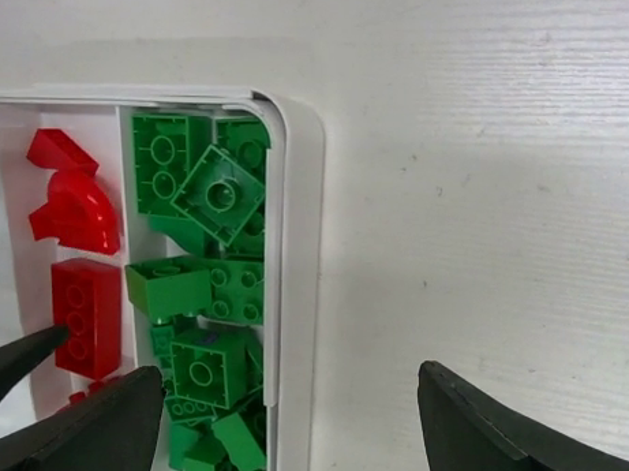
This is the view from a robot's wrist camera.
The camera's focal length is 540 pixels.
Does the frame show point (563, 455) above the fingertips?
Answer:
No.
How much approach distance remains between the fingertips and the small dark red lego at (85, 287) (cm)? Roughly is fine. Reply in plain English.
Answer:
Along where the gripper points, the separation between its tips and the small dark red lego at (85, 287) is 12 cm.
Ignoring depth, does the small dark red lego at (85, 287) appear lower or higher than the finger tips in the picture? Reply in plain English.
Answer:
In the picture, the small dark red lego at (85, 287) appears higher than the finger tips.
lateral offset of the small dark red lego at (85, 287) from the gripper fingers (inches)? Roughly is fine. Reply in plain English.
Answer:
To be in line with the small dark red lego at (85, 287), the fingertips should slide 5 in left.
